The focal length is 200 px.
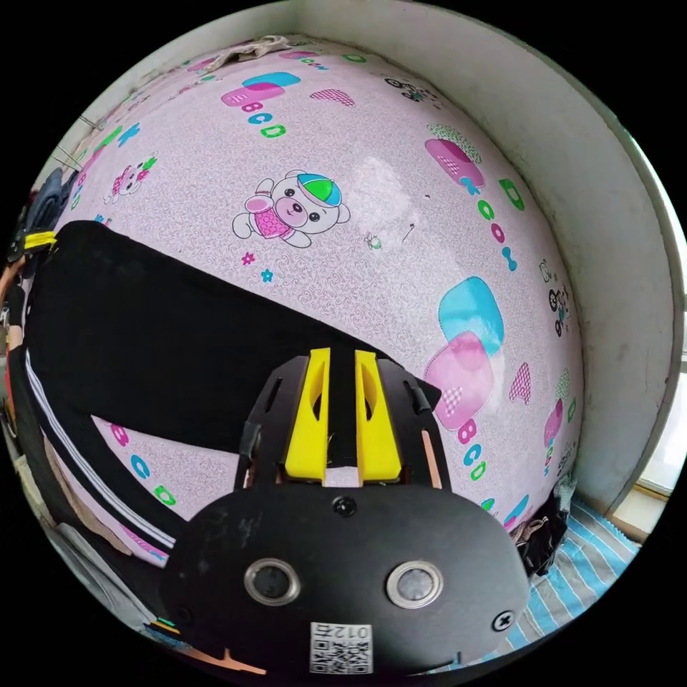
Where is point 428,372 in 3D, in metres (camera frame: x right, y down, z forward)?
(0.119, 0.029, 0.266)

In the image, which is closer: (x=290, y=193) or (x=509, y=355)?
(x=290, y=193)

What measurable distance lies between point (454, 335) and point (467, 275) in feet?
0.34

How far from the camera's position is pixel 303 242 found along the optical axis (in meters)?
0.23

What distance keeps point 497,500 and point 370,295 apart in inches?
23.59

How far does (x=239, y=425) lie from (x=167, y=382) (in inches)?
4.38

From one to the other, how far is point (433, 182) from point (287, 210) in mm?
258

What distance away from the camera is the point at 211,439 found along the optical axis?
0.698ft

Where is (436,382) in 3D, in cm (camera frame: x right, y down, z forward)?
(13.5, 4.4, 27.0)

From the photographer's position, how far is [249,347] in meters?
0.22

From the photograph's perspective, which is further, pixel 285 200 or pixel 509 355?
pixel 509 355

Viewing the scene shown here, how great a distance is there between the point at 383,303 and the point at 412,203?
175 mm

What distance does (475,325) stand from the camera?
0.28 metres

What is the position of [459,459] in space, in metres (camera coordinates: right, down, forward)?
(0.208, 0.193, 0.293)

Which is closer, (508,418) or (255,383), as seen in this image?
(255,383)

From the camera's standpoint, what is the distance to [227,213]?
0.667 feet

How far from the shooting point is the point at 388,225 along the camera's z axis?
0.24 meters

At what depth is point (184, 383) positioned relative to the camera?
20.2 cm

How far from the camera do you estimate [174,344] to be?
19.7 cm

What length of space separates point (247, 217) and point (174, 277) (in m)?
0.12

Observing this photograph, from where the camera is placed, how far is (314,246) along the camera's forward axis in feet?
0.75
